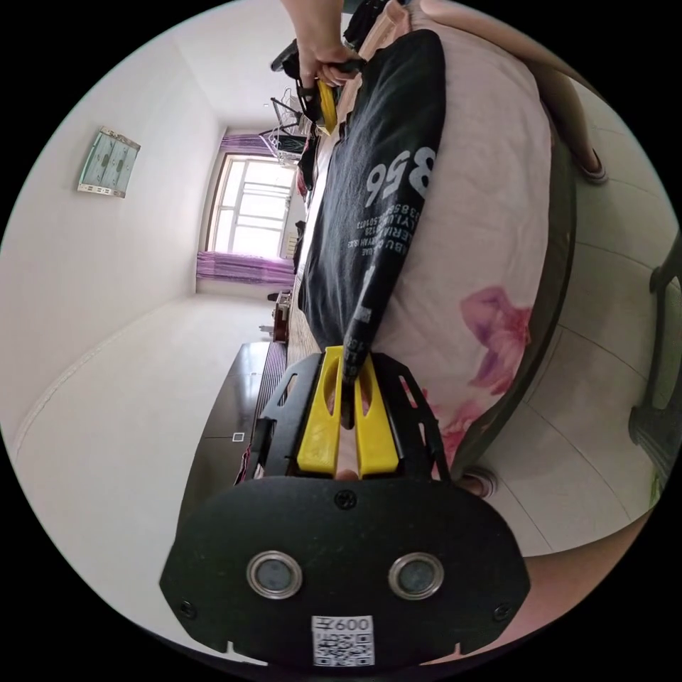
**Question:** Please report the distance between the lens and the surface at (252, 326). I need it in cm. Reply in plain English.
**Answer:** Seen from the camera, the surface at (252, 326) lies at a depth of 286.4 cm.

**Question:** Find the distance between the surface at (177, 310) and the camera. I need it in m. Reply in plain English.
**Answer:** Relative to the camera, the surface at (177, 310) sits at a depth of 2.669 m.

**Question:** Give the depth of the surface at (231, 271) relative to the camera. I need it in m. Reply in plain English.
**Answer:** In camera coordinates, the surface at (231, 271) has a depth of 3.455 m.

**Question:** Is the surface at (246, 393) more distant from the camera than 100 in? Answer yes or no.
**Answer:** No

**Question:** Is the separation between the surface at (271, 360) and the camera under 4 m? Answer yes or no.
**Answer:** Yes

